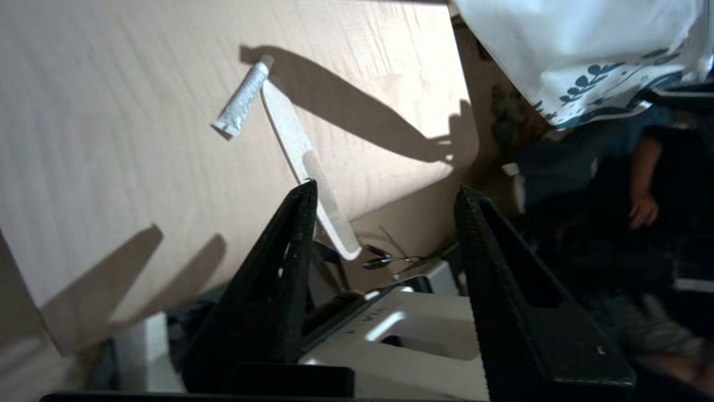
the spot at pixel column 222, row 109 depth value: 248 millimeters
depth reading for the spot at pixel column 408, row 121: 381 millimeters
sensor-to-spot at pixel column 54, row 169 distance: 187 millimeters
the spot at pixel column 316, row 39 distance to camera: 307 millimeters
depth order the spot at pixel column 65, row 301 vs the spot at pixel column 307, row 112 - farther: the spot at pixel column 307, row 112
the spot at pixel column 307, row 112–the spot at pixel column 316, row 39 distance: 67 millimeters
